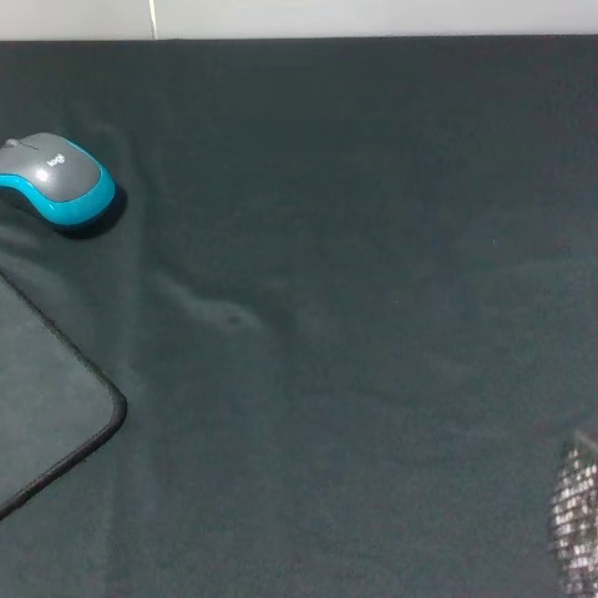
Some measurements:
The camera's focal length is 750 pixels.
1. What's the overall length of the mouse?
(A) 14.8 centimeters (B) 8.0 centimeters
B
